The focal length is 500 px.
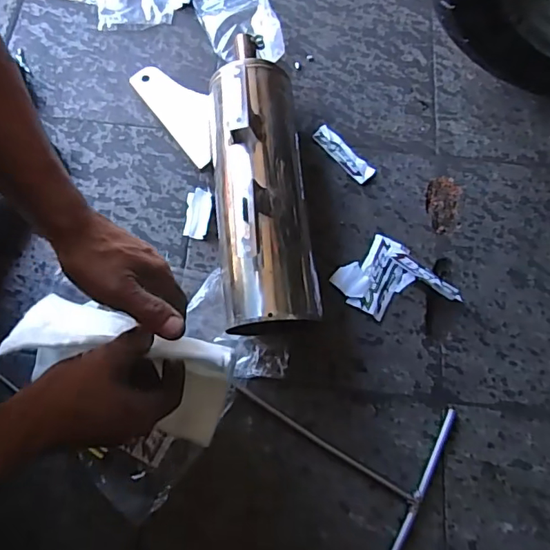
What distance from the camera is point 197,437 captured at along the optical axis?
504mm

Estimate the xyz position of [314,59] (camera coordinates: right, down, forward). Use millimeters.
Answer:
(54, -296, 658)

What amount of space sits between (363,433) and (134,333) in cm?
27.4

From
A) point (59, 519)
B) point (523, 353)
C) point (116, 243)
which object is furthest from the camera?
point (523, 353)

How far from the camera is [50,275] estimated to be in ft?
1.87

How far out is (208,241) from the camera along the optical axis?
591mm

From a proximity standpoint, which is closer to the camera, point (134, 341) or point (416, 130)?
point (134, 341)

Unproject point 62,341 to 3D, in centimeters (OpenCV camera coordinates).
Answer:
(-18.7, 5.8, 43.6)

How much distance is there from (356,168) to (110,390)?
1.300 feet

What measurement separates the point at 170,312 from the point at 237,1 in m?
0.49

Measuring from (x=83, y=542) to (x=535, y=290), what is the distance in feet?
1.80

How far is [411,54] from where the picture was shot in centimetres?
66.4

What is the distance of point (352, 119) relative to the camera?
63.9cm

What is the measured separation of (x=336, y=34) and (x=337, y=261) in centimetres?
32.8

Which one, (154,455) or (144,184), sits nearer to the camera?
(154,455)

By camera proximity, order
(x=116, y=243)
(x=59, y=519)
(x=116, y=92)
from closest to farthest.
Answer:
(x=116, y=243), (x=59, y=519), (x=116, y=92)

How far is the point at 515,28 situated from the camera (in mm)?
510

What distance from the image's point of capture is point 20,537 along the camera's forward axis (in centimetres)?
50.0

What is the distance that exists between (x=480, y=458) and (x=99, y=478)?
0.39 m

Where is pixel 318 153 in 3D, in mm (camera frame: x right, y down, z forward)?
(55, -156, 626)

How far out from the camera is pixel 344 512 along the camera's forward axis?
0.53 m

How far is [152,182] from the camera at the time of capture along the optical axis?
60.7 centimetres

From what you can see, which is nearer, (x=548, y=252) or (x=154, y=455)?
(x=154, y=455)
